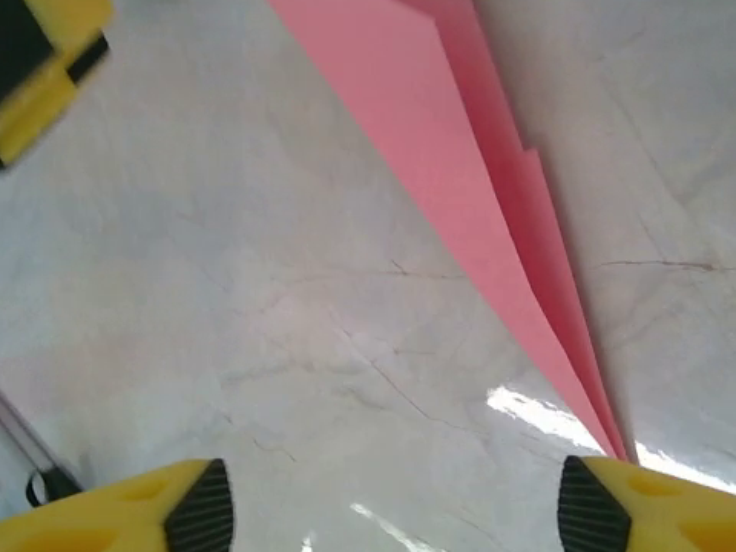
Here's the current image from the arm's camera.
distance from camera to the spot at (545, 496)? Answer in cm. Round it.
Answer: Depth: 18 centimeters.
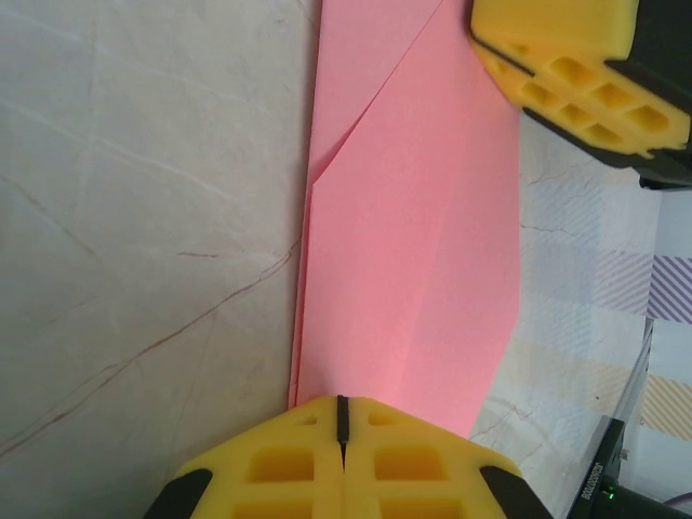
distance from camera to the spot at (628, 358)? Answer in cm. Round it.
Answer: Depth: 44 centimeters.
